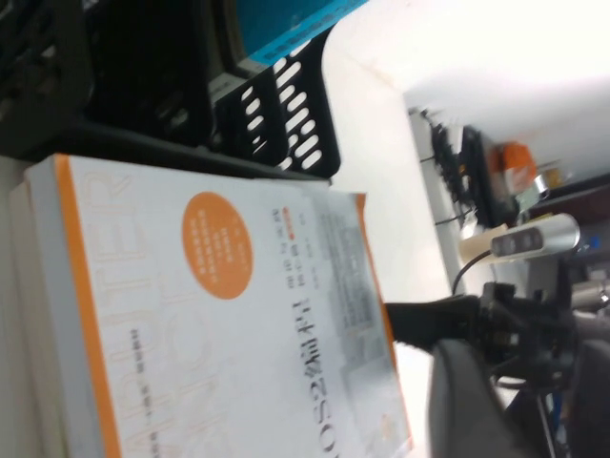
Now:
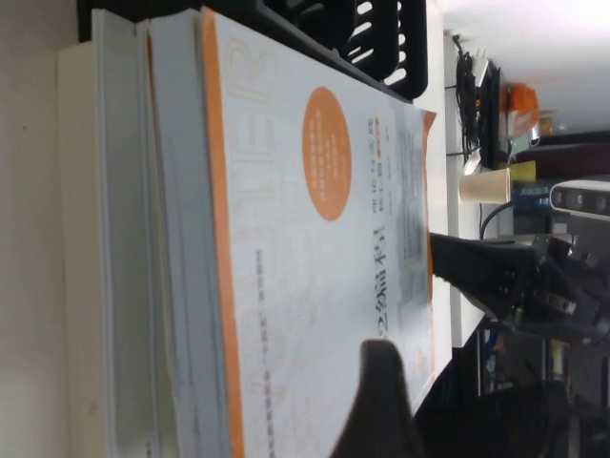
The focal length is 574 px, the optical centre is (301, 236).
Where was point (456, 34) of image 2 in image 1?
[423, 110]
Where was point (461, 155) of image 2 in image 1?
[455, 220]
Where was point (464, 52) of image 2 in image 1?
[436, 124]
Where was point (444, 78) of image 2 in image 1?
[417, 153]
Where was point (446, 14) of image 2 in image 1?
[408, 93]
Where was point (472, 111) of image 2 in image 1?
[456, 177]
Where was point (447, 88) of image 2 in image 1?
[423, 161]
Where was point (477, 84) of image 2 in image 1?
[456, 151]
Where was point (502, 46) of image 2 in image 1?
[473, 111]
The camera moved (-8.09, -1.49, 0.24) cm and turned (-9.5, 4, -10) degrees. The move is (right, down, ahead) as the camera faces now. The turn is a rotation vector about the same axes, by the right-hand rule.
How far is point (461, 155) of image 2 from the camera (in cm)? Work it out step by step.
Match in image 1: (455, 220)
Lens distortion: small
Without the rotation = (455, 220) rotated by (9.5, -4, 10) degrees = (424, 149)
Shift in x = 424 - 461 = -37 px
Pixels from centre = 424 - 301 = 123 px
Depth = (focal length × move right - pixels from centre × move ahead) / shift = (574 × (-8.09) - 123 × 0.24) / (-37) = (-4643.66 - 29.52) / (-37) = -4673.18 / (-37) = 126.3 cm
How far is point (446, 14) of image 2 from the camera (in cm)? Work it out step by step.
Match in image 1: (408, 93)
Lens distortion: small
Without the rotation = (408, 93) rotated by (9.5, -4, 10) degrees = (404, 8)
Shift in x = 404 - 446 = -42 px
Pixels from centre = 404 - 301 = 103 px
Depth = (focal length × move right - pixels from centre × move ahead) / shift = (574 × (-8.09) - 103 × 0.24) / (-42) = (-4643.66 - 24.72) / (-42) = -4668.38 / (-42) = 111.2 cm
